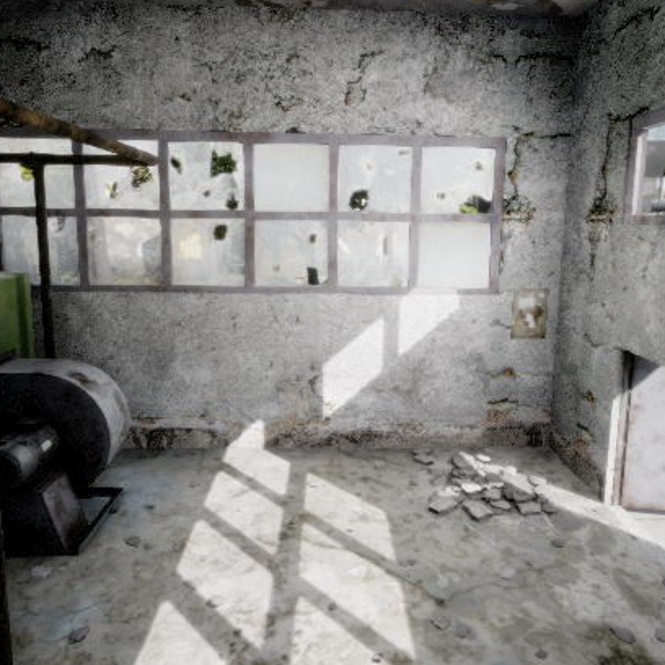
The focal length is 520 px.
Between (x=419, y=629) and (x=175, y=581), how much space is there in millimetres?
2564

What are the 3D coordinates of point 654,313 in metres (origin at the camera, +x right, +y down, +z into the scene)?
(3.74, -0.24, 5.94)

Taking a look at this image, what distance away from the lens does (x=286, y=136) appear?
7858 mm

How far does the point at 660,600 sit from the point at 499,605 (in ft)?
5.49

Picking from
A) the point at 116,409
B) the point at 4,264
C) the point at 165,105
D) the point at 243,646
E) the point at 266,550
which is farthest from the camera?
the point at 4,264

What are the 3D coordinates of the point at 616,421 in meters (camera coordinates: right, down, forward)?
(3.80, 1.16, 6.96)

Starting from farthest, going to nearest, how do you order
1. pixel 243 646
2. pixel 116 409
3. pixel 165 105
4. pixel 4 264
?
pixel 4 264, pixel 165 105, pixel 116 409, pixel 243 646

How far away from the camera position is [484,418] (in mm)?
8846

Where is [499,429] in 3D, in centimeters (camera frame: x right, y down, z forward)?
(283, 160, 889)

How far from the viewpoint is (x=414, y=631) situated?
16.7 feet

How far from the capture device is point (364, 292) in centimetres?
840

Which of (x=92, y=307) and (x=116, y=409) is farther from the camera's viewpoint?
(x=92, y=307)

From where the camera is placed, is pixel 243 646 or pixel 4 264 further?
pixel 4 264

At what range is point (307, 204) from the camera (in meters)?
14.0

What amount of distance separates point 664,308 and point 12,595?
753 centimetres

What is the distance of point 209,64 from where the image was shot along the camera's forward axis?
7.59 meters

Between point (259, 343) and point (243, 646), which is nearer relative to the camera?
point (243, 646)

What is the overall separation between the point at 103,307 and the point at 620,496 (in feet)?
26.4

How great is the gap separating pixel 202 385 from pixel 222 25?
557 centimetres

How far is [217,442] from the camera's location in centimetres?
888

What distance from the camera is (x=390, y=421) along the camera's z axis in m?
8.84

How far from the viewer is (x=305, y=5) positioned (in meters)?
7.32

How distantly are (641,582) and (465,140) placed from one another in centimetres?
620
